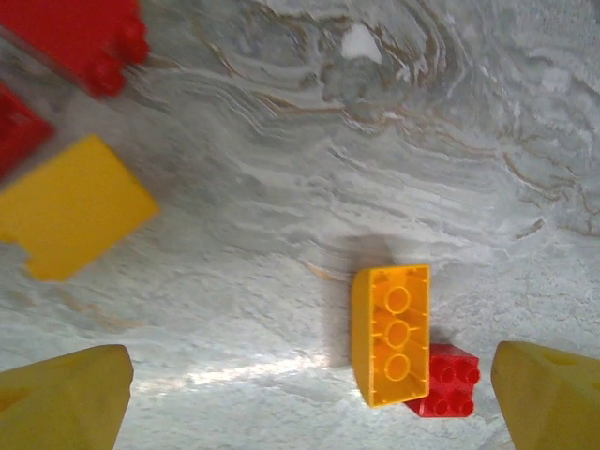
Suppose the image is mirrored so that its top and bottom trade places. Is the small red brick at 445,380 then on the right or left side?

right

Someone facing the camera is told to glance toward the orange brick at 393,332. With 12 o'clock straight ahead, should they glance nearer 3 o'clock or 9 o'clock?

9 o'clock

